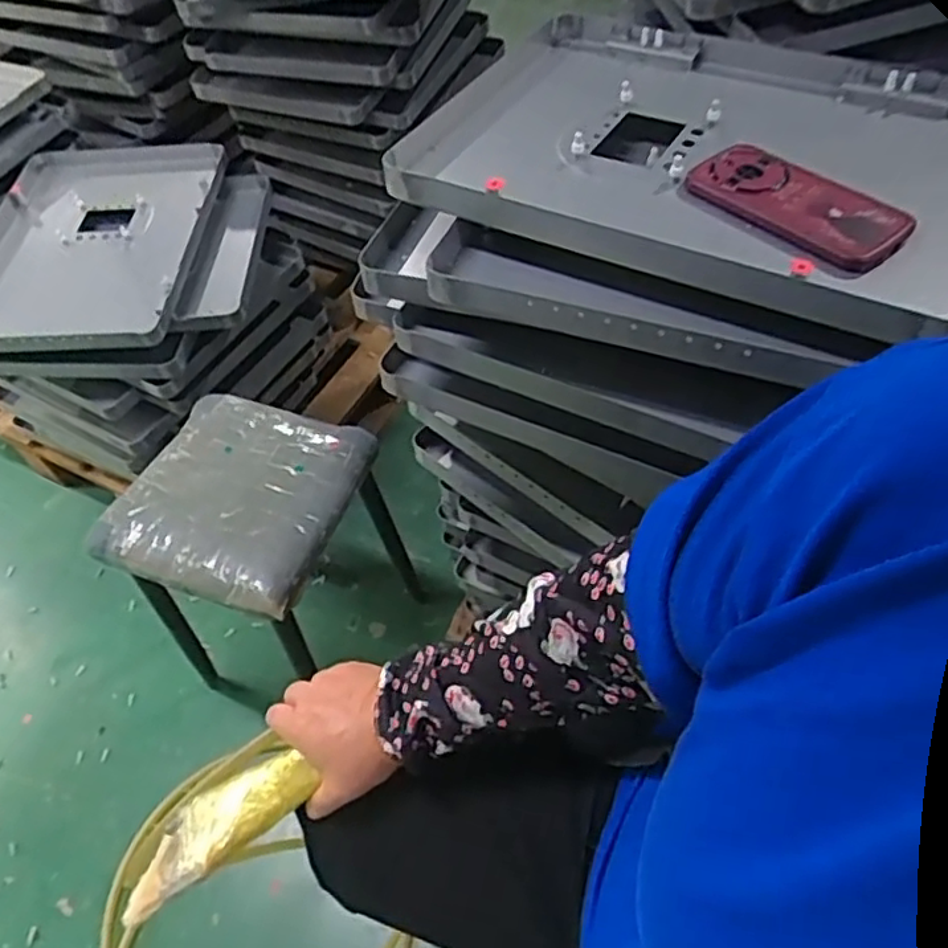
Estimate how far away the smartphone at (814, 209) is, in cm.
60.0
